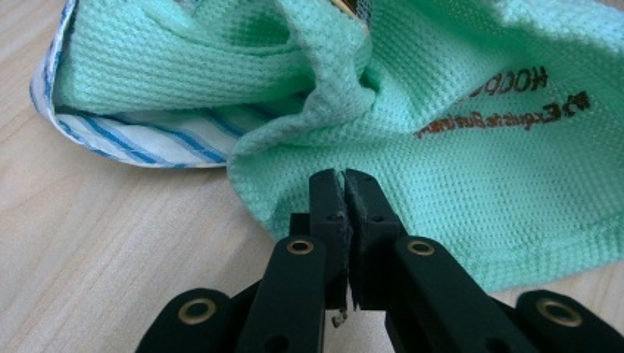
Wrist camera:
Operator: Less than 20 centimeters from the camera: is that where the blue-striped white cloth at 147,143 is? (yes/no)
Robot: Yes
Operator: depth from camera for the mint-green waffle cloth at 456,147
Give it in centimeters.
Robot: 10.8
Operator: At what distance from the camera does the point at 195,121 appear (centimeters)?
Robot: 10.0
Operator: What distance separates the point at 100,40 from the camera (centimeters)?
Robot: 9.3
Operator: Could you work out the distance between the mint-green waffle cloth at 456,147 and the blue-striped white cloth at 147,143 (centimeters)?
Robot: 10.0
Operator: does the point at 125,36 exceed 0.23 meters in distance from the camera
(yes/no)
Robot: No
